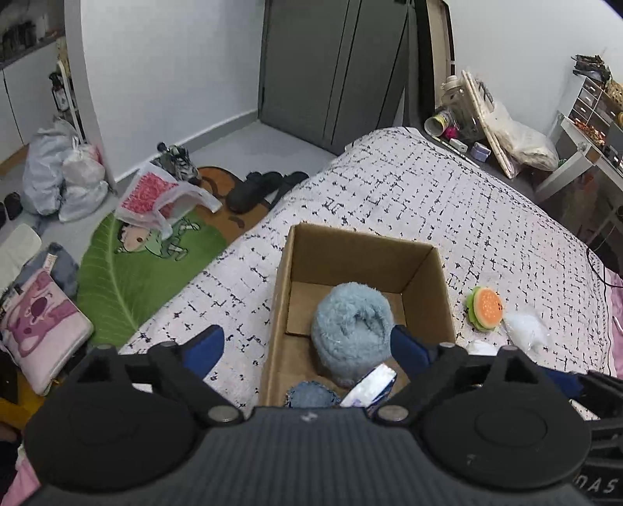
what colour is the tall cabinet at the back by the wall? dark grey
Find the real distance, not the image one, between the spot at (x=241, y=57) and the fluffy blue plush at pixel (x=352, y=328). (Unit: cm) approx. 147.2 cm
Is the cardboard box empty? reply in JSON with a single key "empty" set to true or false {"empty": false}
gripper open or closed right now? open
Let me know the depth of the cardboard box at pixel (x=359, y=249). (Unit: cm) approx. 30.3 cm
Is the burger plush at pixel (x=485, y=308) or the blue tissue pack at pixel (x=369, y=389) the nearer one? the blue tissue pack
